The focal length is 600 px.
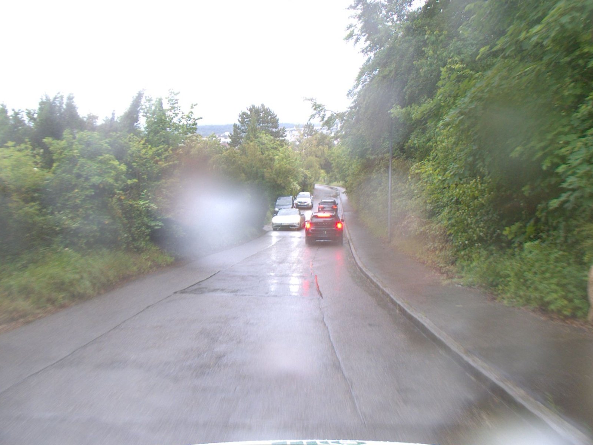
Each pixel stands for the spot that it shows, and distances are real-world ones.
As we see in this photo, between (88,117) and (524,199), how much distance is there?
1332cm

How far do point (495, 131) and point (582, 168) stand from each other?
3.37 metres

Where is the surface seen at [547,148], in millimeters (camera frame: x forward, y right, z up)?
(8454, 3521, 991)

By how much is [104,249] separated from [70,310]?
3.51 m

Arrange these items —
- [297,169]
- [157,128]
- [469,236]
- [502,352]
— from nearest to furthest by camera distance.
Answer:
1. [502,352]
2. [469,236]
3. [157,128]
4. [297,169]

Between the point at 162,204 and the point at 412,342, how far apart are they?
1052 cm

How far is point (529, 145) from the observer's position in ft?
29.2

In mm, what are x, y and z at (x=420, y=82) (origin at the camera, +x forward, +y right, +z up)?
(21480, 4433, 4771)

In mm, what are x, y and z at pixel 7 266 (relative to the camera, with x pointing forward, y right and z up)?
(9021, -4378, -639)

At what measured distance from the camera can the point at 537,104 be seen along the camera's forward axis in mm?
8482

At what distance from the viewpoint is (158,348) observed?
6.62 meters

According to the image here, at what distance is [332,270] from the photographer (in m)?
15.6

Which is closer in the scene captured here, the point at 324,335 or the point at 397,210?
the point at 324,335

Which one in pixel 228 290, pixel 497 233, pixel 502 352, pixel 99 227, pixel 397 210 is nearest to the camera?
pixel 502 352

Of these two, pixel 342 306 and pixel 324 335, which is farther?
pixel 342 306

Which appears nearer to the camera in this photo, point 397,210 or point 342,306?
point 342,306

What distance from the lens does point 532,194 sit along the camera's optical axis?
11.2 m

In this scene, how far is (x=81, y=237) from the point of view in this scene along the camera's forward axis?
11380mm

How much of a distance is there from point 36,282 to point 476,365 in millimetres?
6192

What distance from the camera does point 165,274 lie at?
1326 centimetres

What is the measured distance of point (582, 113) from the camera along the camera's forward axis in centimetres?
830

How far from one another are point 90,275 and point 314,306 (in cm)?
388

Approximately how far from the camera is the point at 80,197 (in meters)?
11.5
